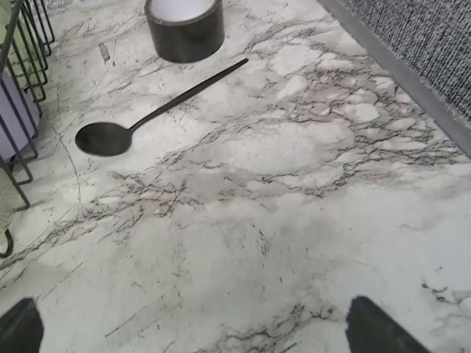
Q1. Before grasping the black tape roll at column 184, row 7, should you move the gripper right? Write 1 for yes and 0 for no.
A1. 0

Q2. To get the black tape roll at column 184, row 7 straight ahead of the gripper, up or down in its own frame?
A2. up

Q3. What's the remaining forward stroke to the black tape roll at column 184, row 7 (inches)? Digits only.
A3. 14.6

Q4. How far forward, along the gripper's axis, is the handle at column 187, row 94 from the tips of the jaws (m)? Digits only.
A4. 0.264

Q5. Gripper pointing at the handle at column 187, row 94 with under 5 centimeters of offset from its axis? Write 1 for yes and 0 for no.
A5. 1

